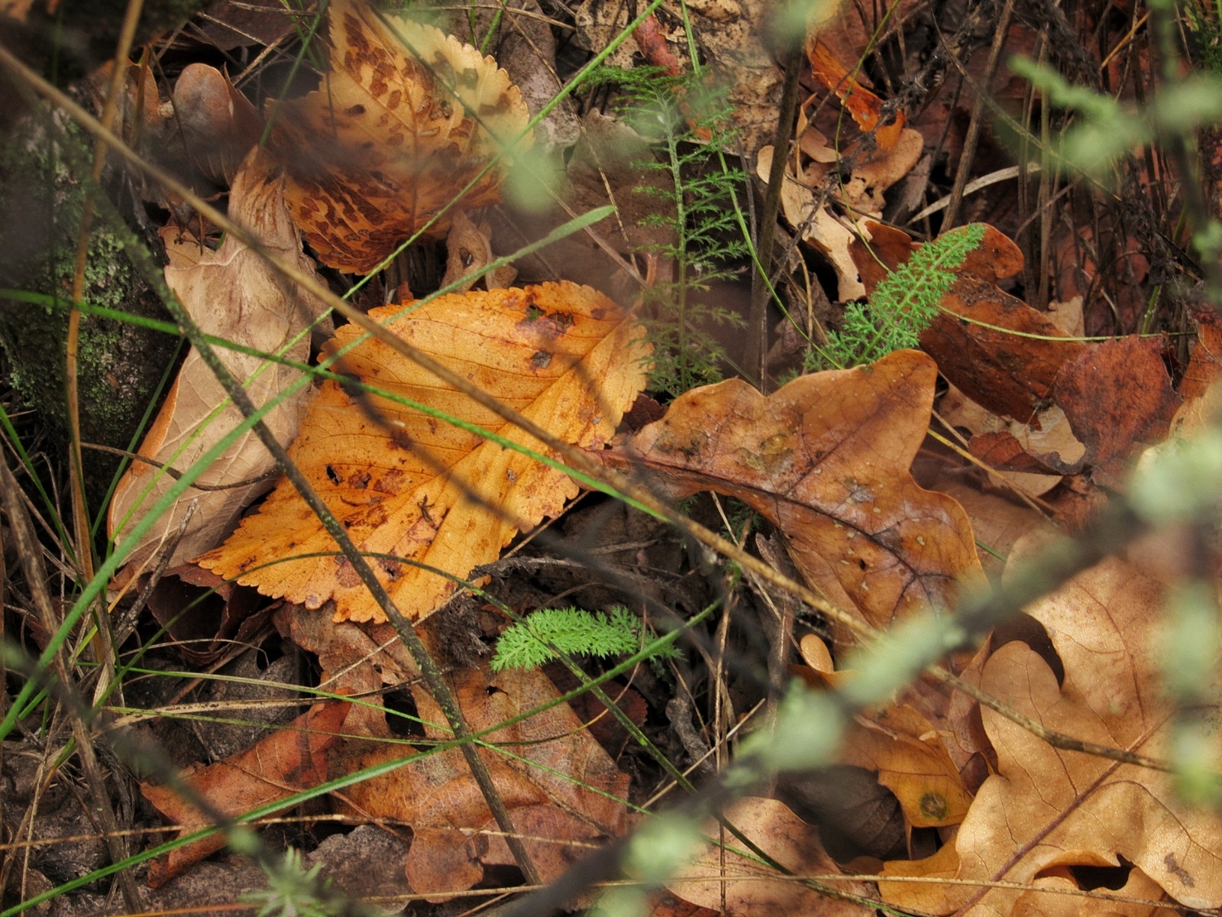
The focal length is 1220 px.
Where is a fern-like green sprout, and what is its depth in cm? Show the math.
Position in the image: (684, 214)
Endpoints: (672, 77), (699, 383)
Span in the image = √((699 - 672)² + (383 - 77)²) = 307 px
True span ≈ 6.4 cm
Distance = focal length · true span / span in the image = 1220 · 6.4 / 307 = 25.4 cm
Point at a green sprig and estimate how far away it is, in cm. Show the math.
Position in the image: (568, 636)
Endpoints: (498, 646), (674, 648)
Span in the image = √((674 - 498)² + (648 - 646)²) = 176 px
True span ≈ 3.4 cm
Distance = focal length · true span / span in the image = 1220 · 3.4 / 176 = 23.6 cm
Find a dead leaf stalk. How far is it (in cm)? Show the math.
Position in the image: (770, 221)
Endpoints: (761, 390), (794, 48)
Span in the image = √((794 - 761)² + (390 - 48)²) = 344 px
True span ≈ 6.6 cm
Distance = focal length · true span / span in the image = 1220 · 6.6 / 344 = 23.4 cm
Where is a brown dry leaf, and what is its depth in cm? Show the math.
Position in the image: (433, 455)
Endpoints: (260, 591), (616, 309)
Span in the image = √((616 - 260)² + (591 - 309)²) = 454 px
True span ≈ 9.6 cm
Distance = focal length · true span / span in the image = 1220 · 9.6 / 454 = 25.8 cm
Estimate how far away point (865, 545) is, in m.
0.239
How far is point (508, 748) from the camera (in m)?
0.245
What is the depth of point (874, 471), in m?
0.239
